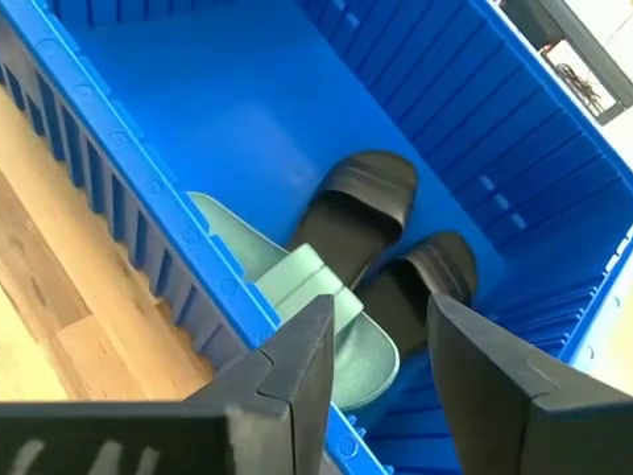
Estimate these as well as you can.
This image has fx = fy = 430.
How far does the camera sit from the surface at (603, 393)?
Roughly 6 cm

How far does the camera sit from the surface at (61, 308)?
Roughly 36 cm

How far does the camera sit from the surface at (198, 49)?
Roughly 53 cm

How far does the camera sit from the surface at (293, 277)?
Roughly 35 cm

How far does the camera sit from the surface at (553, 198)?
Roughly 51 cm

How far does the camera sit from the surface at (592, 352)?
Roughly 29 cm

